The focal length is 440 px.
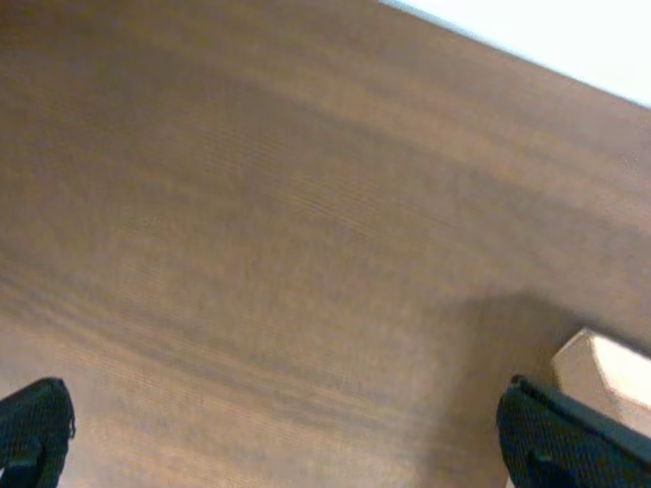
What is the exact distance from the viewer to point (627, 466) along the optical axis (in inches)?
2.55

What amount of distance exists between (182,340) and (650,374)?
0.394 metres

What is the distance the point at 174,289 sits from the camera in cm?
36.3

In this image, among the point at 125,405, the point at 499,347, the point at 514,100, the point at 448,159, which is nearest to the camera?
the point at 125,405

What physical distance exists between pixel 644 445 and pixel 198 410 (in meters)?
0.332

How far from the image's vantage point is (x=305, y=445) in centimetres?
35.5

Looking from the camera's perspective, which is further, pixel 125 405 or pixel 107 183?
pixel 107 183

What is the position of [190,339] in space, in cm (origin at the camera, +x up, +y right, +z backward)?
(-7.9, -11.2, -35.7)

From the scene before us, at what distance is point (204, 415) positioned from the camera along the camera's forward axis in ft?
1.134

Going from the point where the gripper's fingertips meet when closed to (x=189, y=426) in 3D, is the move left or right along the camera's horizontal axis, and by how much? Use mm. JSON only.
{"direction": "left", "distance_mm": 101}

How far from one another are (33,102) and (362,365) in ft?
1.228

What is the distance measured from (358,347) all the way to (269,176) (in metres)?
0.172

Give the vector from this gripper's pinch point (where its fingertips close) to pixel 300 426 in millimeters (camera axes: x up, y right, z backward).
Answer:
(-115, -13, -263)

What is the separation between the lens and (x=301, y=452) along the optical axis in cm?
35.4

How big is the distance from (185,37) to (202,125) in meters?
0.095

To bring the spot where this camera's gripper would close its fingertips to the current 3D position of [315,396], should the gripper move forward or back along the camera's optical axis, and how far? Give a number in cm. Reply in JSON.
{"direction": "forward", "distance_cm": 27.1}

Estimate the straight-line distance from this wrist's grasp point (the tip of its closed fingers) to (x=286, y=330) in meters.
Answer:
0.283

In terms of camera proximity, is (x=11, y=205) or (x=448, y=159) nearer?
(x=11, y=205)

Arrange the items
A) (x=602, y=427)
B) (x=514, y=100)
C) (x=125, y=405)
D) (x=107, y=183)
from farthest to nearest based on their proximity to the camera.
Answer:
(x=514, y=100) > (x=107, y=183) > (x=125, y=405) > (x=602, y=427)

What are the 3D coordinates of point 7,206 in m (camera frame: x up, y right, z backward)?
(0.032, -0.269, -0.352)

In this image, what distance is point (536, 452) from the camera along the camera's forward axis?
3.40 inches

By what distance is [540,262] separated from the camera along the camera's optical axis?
0.433 meters

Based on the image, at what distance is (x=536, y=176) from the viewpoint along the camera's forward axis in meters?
0.454

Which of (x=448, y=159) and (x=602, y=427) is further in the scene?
(x=448, y=159)

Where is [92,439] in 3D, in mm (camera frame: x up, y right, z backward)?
(-152, -180, -326)

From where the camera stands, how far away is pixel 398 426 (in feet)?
1.225

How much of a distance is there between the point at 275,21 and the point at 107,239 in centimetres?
27.0
